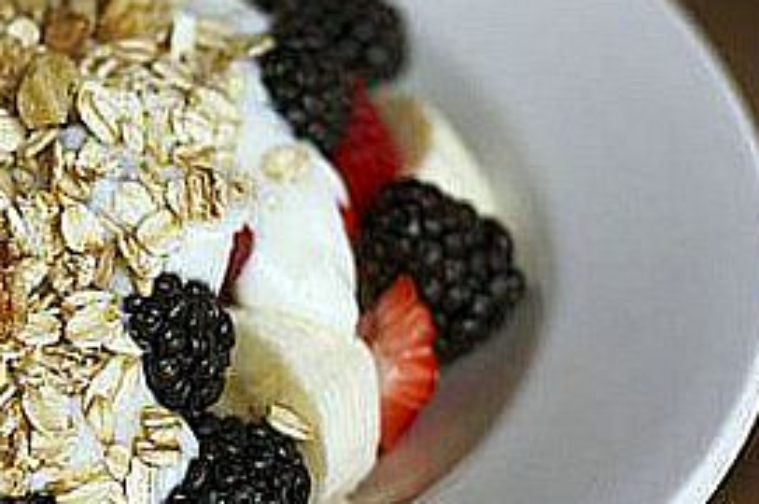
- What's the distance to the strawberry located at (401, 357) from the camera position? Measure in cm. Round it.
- about 45 cm
